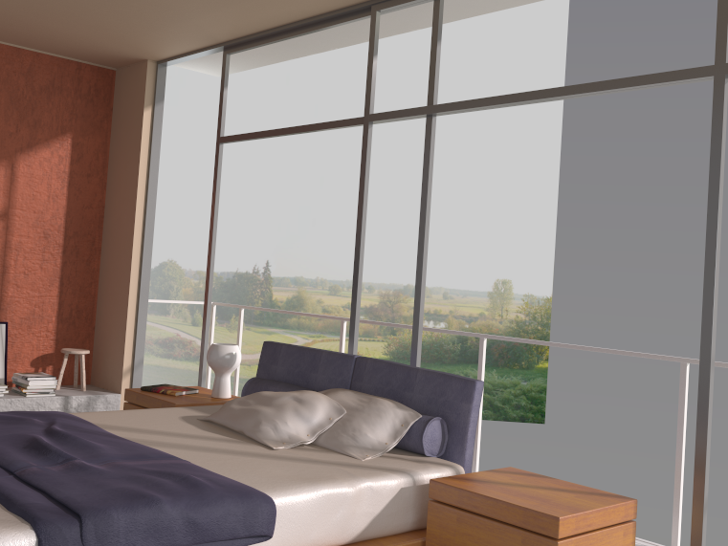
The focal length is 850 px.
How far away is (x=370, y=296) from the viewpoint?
958 inches

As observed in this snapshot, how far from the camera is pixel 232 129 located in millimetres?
24051

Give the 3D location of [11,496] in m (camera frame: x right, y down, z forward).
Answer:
(-1.15, 0.73, 2.74)

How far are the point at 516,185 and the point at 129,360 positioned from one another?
18.9 m

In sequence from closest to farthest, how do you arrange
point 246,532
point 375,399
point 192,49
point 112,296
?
point 246,532
point 375,399
point 192,49
point 112,296

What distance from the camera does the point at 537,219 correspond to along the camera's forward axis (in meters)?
24.7

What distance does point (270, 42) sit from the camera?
618cm

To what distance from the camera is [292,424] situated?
13.5ft

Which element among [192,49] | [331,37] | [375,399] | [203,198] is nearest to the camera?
[375,399]

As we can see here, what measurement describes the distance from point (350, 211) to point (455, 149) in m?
3.54

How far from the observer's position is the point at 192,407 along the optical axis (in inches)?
194

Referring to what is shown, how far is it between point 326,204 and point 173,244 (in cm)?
451

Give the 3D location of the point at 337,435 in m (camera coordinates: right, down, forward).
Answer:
(-0.13, 0.77, 4.05)

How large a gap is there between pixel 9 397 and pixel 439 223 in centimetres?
1877

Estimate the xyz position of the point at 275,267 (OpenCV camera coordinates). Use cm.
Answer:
(-254, -17, 2413)

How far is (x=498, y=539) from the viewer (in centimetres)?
333

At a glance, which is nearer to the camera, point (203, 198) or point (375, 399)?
point (375, 399)

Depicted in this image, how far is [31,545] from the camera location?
98.8 inches

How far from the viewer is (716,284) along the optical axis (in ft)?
12.2

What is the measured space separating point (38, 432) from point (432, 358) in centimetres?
2113

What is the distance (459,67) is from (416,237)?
511cm

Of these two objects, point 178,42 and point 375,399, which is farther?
point 178,42

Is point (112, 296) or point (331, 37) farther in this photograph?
point (112, 296)
